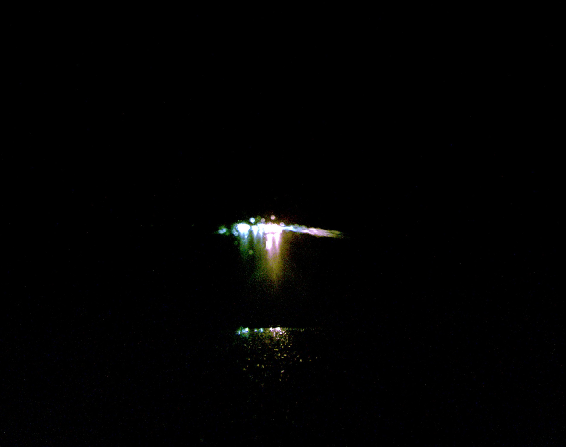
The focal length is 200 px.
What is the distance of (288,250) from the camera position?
12396mm

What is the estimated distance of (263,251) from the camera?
1233cm

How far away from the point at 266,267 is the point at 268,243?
8.94m

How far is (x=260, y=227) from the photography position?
5532 centimetres

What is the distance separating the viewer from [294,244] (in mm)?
15877

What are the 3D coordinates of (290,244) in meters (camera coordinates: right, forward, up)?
(0.56, 16.24, -1.52)

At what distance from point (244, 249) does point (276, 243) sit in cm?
414

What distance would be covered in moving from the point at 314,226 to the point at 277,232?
30.9 feet

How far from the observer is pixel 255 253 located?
1141cm

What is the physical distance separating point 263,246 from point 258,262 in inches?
240

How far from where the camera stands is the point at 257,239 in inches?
883

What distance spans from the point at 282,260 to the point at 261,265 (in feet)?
4.48

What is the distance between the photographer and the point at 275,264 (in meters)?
8.23

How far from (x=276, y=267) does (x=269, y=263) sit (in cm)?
100

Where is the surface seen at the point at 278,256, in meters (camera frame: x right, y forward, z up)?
(-0.28, 10.17, -1.58)

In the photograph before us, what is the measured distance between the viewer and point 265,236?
2654 cm

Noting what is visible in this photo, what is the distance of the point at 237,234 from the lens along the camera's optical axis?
34.2 meters

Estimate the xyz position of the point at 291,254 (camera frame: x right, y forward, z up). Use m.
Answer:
(0.40, 10.90, -1.56)
